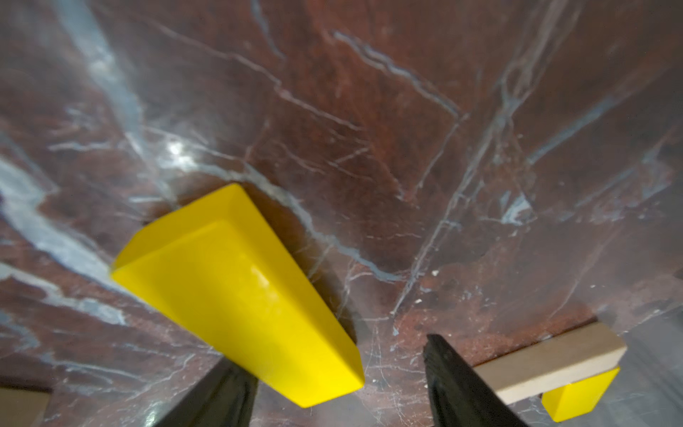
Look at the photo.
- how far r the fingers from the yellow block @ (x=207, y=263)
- The distance separating the yellow block @ (x=207, y=263) from the fingertips is 66 millimeters.
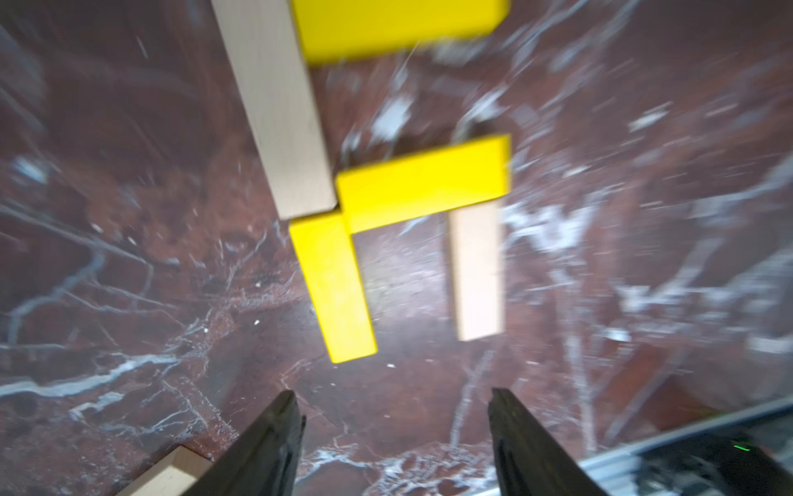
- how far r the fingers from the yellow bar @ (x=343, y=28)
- The distance separating the yellow bar @ (x=343, y=28) from the fingertips is 143 millimeters.
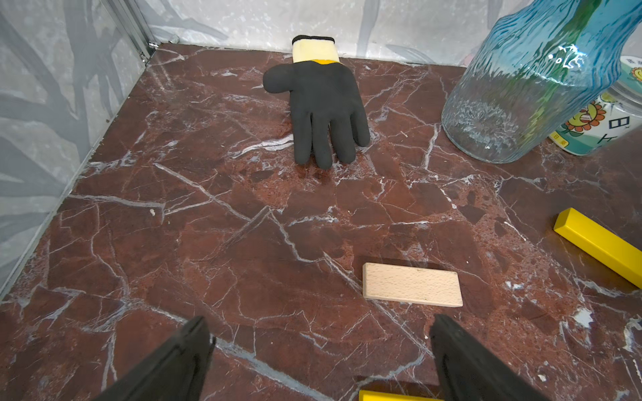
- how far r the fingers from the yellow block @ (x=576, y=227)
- The distance separating the yellow block @ (x=576, y=227) from the fingertips is 321 millimeters.
